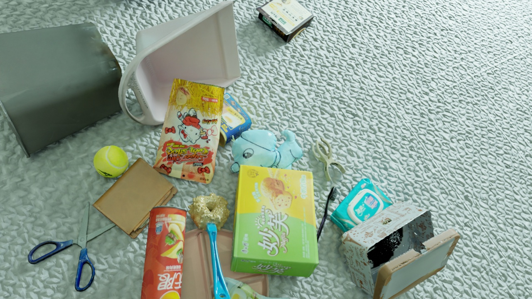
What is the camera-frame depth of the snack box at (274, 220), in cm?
75.9
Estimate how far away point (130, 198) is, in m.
0.75
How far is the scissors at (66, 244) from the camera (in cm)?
72.0
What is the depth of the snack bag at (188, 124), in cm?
79.9
